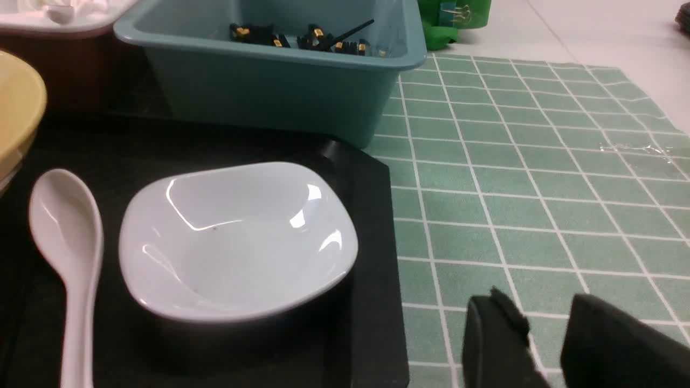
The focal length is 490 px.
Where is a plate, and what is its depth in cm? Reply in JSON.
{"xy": [236, 242], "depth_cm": 31.3}
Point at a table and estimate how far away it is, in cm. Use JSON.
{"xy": [512, 215], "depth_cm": 37.4}
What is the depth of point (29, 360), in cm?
24.5
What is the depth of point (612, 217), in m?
0.382
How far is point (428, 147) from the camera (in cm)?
44.2
